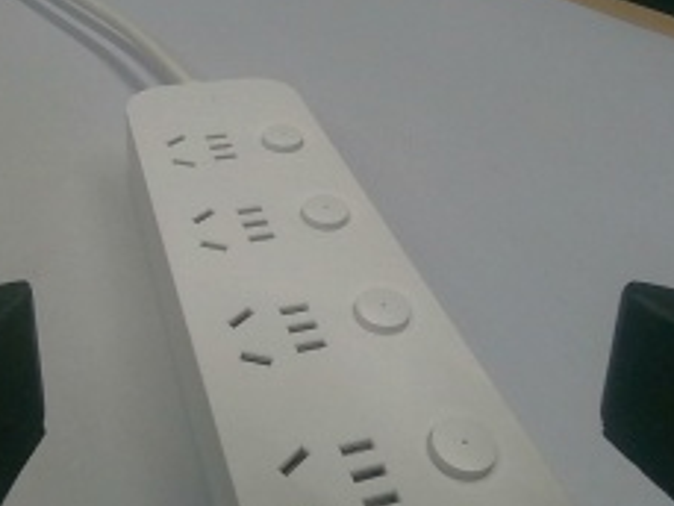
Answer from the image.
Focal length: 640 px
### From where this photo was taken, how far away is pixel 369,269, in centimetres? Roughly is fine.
The camera is 18 centimetres from pixel 369,269.

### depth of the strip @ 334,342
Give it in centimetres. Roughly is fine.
About 16 centimetres from the camera.

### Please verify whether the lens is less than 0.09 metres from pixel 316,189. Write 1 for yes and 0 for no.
0

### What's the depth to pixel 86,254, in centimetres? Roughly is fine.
That's 21 centimetres.

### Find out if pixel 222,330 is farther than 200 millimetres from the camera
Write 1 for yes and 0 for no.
0

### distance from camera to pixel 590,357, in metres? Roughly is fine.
Depth: 0.22 metres.

